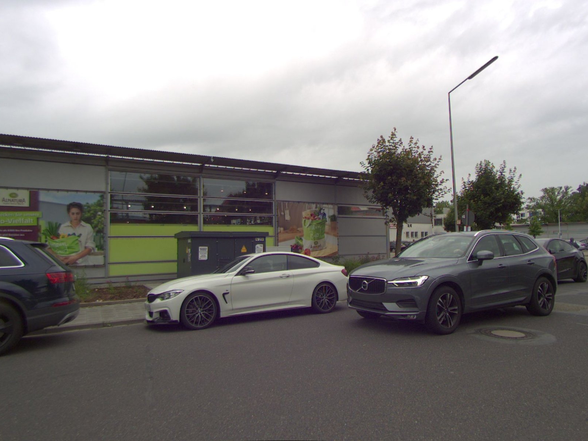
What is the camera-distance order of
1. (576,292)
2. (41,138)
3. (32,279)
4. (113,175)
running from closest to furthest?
(32,279)
(576,292)
(41,138)
(113,175)

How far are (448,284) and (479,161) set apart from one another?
70.3 ft

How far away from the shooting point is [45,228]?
13097 millimetres

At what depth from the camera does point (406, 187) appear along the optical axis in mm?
17025

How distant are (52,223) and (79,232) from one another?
928 millimetres

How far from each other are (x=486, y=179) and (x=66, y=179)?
77.7ft

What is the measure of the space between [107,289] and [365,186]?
1226 cm

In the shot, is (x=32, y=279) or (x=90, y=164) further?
(x=90, y=164)

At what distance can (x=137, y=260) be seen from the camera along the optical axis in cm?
1468

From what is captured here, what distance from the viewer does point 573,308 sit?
740cm

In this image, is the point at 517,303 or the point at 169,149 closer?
the point at 517,303

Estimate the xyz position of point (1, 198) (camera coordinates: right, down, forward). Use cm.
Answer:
(-1018, -74, 1245)

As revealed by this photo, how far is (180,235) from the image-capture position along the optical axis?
1319 centimetres

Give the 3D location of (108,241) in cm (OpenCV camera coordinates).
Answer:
(-733, 79, 1415)

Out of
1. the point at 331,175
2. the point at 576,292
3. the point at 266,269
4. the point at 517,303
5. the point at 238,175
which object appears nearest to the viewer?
the point at 266,269

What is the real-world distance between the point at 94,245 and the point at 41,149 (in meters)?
3.77

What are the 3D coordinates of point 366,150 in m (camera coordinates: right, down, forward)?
(3.45, -3.19, 17.25)

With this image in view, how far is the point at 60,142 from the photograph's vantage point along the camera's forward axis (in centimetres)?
1267

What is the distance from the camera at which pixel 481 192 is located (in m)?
23.6

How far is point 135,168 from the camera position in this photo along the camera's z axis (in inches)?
579

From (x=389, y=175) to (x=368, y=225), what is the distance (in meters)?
4.83

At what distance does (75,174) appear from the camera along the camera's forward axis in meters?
13.7

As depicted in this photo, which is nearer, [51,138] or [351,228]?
[51,138]
